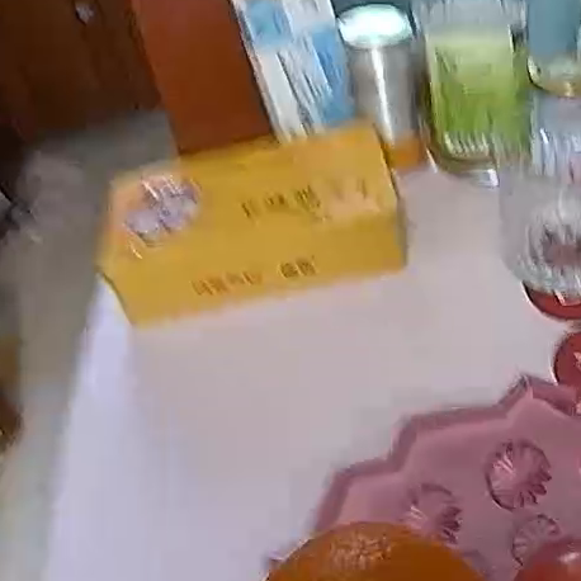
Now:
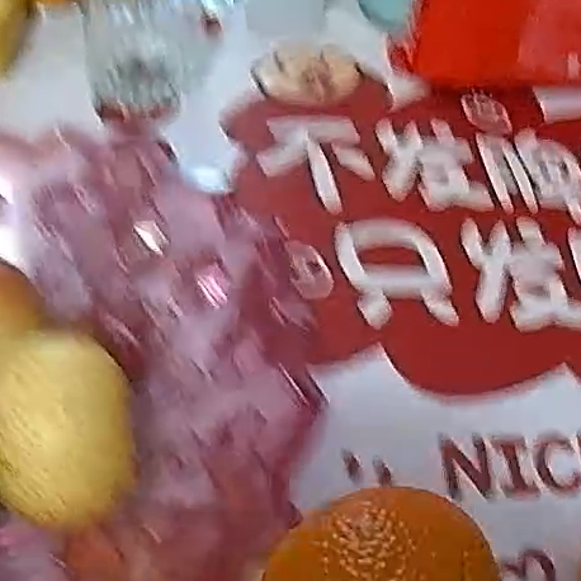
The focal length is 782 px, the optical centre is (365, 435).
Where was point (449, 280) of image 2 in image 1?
out of view
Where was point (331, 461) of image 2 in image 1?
out of view
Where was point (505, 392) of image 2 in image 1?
out of view
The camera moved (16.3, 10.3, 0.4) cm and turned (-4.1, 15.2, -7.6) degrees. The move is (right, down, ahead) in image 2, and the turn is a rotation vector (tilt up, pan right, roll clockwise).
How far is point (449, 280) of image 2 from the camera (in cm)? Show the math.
Same point in image 1: out of view, so can't triangulate
Estimated depth ≈ 41.6 cm
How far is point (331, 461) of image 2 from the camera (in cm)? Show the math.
Same point in image 1: out of view, so can't triangulate
Estimated depth ≈ 34.4 cm
